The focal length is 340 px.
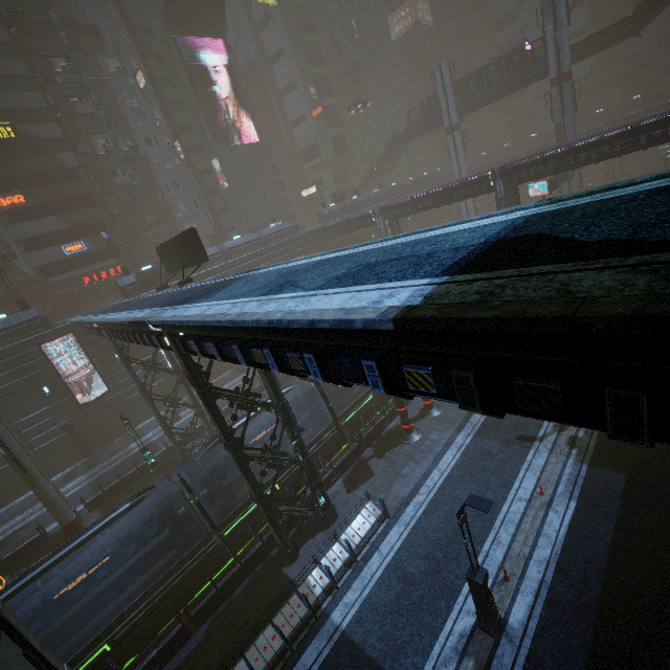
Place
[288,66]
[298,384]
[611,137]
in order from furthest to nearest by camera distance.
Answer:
1. [288,66]
2. [611,137]
3. [298,384]

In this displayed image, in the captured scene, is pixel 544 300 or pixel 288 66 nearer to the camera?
pixel 544 300

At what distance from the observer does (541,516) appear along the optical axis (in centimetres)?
1303

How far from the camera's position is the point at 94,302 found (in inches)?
1655

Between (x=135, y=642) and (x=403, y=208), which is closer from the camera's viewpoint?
(x=135, y=642)

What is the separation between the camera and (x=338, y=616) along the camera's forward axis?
40.0ft

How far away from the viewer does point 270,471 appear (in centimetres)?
1817

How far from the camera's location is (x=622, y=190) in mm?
4727

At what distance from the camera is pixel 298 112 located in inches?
2798

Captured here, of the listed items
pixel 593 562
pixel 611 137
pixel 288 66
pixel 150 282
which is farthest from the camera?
pixel 288 66

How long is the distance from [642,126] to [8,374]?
50.6 meters

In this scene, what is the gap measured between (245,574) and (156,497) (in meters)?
11.1

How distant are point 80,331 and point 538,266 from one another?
1491 inches

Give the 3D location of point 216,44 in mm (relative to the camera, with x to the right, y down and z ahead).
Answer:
(-18643, -45582, 52562)

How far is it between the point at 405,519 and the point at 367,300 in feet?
46.6

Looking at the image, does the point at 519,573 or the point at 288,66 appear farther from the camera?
the point at 288,66

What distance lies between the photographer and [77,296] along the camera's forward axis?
41.1 metres

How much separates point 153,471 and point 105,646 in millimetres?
12702

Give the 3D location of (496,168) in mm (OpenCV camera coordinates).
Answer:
(13639, -14081, 28250)

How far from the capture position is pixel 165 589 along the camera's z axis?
1393 centimetres

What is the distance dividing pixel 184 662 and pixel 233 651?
201cm

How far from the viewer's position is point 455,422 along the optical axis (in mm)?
19484

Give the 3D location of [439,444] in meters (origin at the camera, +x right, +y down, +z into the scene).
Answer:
(5.70, 5.99, 18.33)
